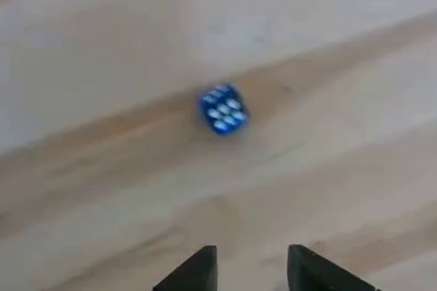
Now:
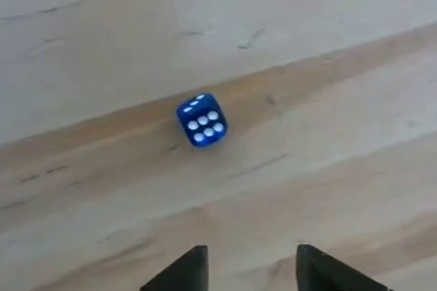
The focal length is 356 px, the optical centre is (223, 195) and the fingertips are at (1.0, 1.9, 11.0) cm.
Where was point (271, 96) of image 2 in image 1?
[287, 85]
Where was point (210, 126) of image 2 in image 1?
[232, 115]
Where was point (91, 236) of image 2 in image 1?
[118, 226]
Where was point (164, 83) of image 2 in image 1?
[183, 77]
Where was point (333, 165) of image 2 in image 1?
[350, 152]
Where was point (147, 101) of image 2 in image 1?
[169, 92]
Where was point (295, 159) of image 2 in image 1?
[313, 146]
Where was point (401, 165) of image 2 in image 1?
[416, 151]
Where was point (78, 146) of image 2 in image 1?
[107, 138]
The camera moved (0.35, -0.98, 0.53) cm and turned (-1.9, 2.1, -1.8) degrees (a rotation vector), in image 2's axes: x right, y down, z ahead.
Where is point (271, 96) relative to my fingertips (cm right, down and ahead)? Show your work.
Match in image 1: (287, 85)
Lens distortion: small
Corrected for the turn = (287, 85) rotated by (1.9, -2.1, 1.8) degrees = (278, 75)
Shift in y = 75 - 96 = -21 px
Pixels from centre = 75 - 195 = -120 px
Depth = (focal length * move down - pixels from centre * move ahead) / shift = (356 * (-0.98) - (-120) * 0.53) / (-21) = (-348.88 - (-63.6)) / (-21) = -285.28 / (-21) = 13.6 cm
Right of the camera = (x - centre x) * depth / focal length = (271 - 223) * 13.6 / 356 = 1.8 cm
Down from the camera = (y - centre y) * depth / focal length = (96 - 195) * 13.6 / 356 = -3.8 cm
From the fingertips = (right, down, depth) - fingertips = (1.8, -3.8, 13.6) - (1.0, 1.9, 11.0) = (0.8, -5.7, 2.6) cm
If I closed now, would that point be between the fingertips? no
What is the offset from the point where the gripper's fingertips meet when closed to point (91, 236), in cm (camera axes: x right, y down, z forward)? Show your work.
Match in image 1: (118, 226)
Lens distortion: small
Corrected for the turn = (118, 226) rotated by (1.9, -2.1, 1.8) degrees = (103, 211)
Shift in y = 211 - 236 = -25 px
Pixels from centre = 211 - 195 = 16 px
Depth = (focal length * move down - pixels from centre * move ahead) / shift = (356 * (-0.98) - 16 * 0.53) / (-25) = (-348.88 - 8.48) / (-25) = -357.36 / (-25) = 14.3 cm
Right of the camera = (x - centre x) * depth / focal length = (91 - 223) * 14.3 / 356 = -5.3 cm
Down from the camera = (y - centre y) * depth / focal length = (236 - 195) * 14.3 / 356 = 1.6 cm
From the fingertips = (right, down, depth) - fingertips = (-5.3, 1.6, 14.3) - (1.0, 1.9, 11.0) = (-6.3, -0.3, 3.3) cm
If I closed now, would that point be between the fingertips? no
